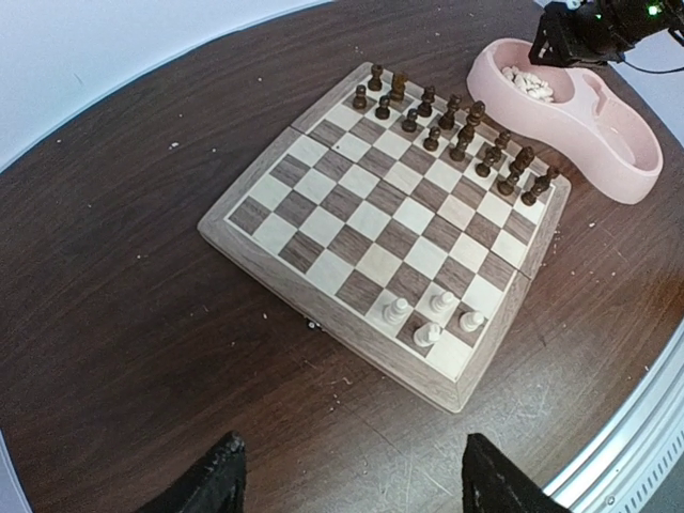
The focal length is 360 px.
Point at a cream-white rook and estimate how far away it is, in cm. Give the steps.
Position in the image: (395, 312)
Opposite edges: (385, 319), (407, 304)
Size in pixels = sqrt((407 - 385)^2 + (319 - 304)^2) = 27 px
Physical size ≈ 2.2 cm
Depth = focal length * physical size / size in pixels = 360 * 2.2 / 27 = 29.3 cm
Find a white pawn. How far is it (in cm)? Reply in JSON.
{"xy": [429, 333], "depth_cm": 25.7}
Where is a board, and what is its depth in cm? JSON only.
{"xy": [350, 219], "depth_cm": 32.3}
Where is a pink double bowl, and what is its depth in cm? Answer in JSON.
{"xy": [588, 123], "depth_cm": 35.5}
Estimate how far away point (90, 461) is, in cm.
25.6
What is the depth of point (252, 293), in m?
0.322
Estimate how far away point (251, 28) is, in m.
0.456
